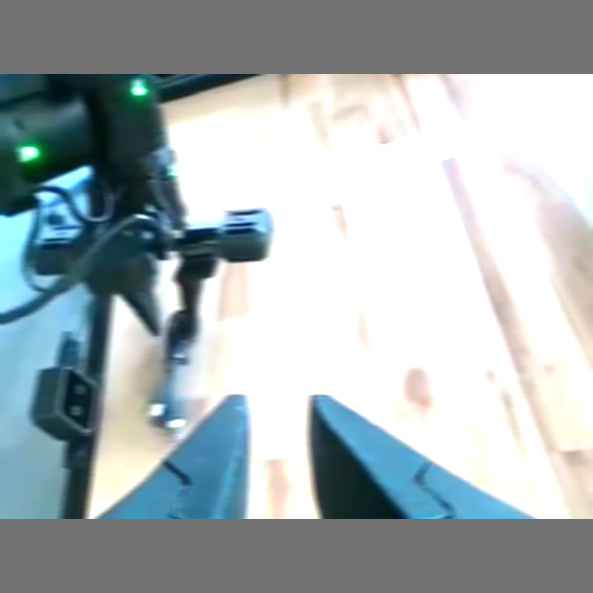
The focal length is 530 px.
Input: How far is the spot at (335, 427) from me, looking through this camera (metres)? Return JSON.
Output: {"estimate_m": 0.088}
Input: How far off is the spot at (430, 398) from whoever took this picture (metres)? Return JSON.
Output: {"estimate_m": 0.379}
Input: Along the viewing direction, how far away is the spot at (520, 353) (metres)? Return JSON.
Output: {"estimate_m": 0.387}
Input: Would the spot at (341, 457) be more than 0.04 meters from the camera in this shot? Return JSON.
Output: {"estimate": true}
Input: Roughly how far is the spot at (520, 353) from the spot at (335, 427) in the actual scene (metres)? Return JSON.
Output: {"estimate_m": 0.335}
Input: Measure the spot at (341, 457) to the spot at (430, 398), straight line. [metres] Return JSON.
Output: {"estimate_m": 0.313}
